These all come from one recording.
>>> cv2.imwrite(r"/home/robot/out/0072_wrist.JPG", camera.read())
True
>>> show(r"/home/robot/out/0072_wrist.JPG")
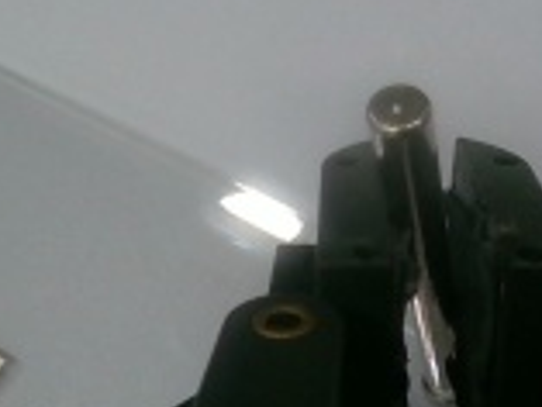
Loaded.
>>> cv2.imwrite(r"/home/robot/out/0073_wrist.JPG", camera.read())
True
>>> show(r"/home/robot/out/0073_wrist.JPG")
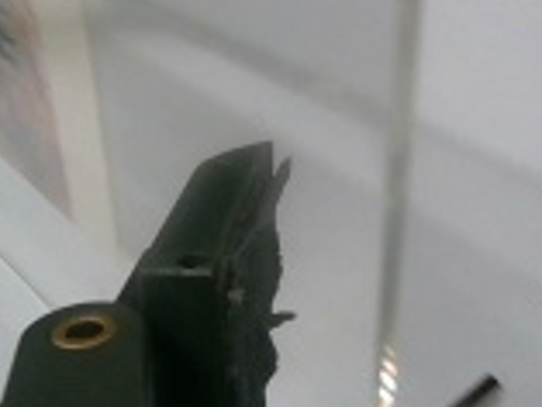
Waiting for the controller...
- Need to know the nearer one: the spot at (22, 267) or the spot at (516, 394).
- The spot at (516, 394)
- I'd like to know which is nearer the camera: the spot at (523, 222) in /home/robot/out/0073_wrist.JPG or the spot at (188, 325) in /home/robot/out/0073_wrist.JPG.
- The spot at (188, 325) in /home/robot/out/0073_wrist.JPG
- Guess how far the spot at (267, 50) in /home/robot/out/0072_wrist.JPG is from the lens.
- 18.2 cm
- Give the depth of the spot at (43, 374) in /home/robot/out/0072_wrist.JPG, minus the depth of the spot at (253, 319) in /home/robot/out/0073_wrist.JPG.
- 6.2 cm
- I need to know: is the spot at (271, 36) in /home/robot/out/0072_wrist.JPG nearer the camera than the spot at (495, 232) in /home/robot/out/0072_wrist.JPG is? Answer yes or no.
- No
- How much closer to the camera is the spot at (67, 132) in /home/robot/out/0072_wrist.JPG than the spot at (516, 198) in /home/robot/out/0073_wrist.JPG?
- 8.0 cm
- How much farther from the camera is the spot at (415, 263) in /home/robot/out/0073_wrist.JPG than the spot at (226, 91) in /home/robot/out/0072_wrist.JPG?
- 7.3 cm
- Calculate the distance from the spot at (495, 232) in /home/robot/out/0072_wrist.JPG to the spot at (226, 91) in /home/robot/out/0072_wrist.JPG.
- 10.9 cm
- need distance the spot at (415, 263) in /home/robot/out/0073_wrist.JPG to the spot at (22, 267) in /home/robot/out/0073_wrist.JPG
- 14.1 cm
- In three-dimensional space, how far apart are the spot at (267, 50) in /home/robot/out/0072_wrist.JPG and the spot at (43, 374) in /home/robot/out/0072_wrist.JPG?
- 8.8 cm
